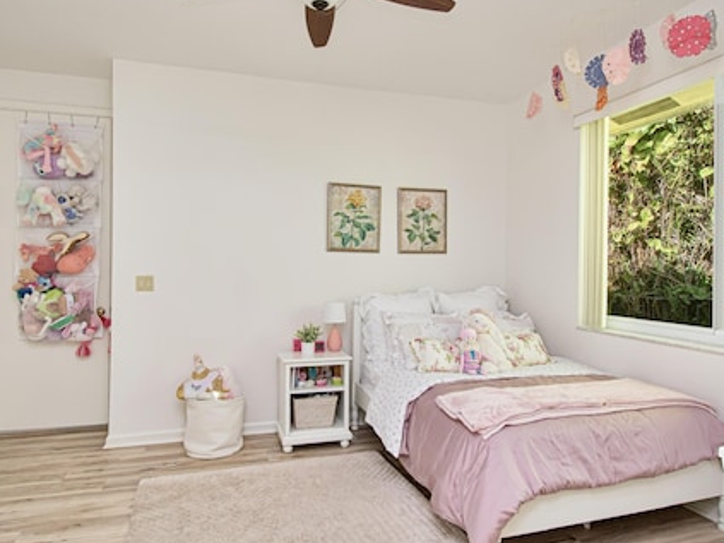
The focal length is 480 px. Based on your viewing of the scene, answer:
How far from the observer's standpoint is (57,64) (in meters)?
3.43

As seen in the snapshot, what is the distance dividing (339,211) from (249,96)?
1117 mm

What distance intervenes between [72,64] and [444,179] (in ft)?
9.77

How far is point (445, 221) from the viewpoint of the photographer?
13.6ft

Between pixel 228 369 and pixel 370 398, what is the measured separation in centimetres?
106

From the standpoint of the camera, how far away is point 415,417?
8.70ft

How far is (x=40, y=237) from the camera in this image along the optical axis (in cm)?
359

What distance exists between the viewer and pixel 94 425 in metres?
3.74

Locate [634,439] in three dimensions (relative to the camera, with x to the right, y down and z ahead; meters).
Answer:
(1.20, 0.74, 2.15)

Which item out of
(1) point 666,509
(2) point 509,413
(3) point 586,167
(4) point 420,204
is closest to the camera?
(2) point 509,413

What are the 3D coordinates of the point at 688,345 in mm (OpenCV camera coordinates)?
(1784, 400, 2660)

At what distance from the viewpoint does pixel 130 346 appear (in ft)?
11.2

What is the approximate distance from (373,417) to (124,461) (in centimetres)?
166

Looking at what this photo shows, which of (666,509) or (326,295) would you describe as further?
(326,295)

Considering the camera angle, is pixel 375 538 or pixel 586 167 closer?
pixel 375 538

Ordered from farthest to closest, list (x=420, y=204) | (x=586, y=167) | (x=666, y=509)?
(x=420, y=204) → (x=586, y=167) → (x=666, y=509)

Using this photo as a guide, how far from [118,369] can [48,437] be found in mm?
797

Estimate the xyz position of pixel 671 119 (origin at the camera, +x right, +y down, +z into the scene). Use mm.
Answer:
(1876, -926, 2929)

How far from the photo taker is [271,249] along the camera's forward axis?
371 cm

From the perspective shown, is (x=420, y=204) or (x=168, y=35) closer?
(x=168, y=35)

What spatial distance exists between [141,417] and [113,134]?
79.5 inches

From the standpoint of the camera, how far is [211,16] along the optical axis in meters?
2.76

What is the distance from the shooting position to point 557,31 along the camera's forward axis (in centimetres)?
295
